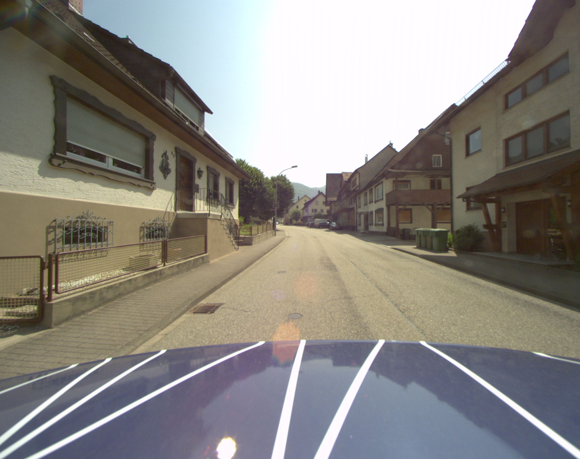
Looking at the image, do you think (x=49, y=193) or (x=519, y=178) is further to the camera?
(x=519, y=178)

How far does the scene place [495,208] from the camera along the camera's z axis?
9.78 m

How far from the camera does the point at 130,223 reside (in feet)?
21.1

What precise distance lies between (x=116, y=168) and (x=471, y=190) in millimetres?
14845

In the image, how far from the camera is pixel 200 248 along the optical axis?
808cm

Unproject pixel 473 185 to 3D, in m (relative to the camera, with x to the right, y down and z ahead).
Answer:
(9.32, -2.20, 11.16)

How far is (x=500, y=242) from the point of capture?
29.6 ft

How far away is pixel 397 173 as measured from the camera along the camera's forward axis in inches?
715

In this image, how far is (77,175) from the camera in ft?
16.4

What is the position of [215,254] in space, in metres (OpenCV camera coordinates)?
(-2.79, 0.96, 9.10)

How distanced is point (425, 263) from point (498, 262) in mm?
2358

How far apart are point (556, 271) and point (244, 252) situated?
11.5 meters

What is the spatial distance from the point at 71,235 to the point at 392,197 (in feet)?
65.6

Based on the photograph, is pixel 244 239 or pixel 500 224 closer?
pixel 500 224

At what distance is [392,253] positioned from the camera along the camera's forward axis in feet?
40.7

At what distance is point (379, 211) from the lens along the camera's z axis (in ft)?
79.6

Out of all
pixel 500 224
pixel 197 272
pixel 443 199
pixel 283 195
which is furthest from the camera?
pixel 283 195

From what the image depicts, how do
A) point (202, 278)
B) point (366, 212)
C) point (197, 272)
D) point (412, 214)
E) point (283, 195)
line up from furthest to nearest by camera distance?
1. point (283, 195)
2. point (366, 212)
3. point (412, 214)
4. point (197, 272)
5. point (202, 278)

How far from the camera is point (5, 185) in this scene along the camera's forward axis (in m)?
3.97

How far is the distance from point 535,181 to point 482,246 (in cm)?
413

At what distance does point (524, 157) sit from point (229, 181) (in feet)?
43.5

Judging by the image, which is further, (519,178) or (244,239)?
(244,239)

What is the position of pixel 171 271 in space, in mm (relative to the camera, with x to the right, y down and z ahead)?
(-2999, 1071, 6201)
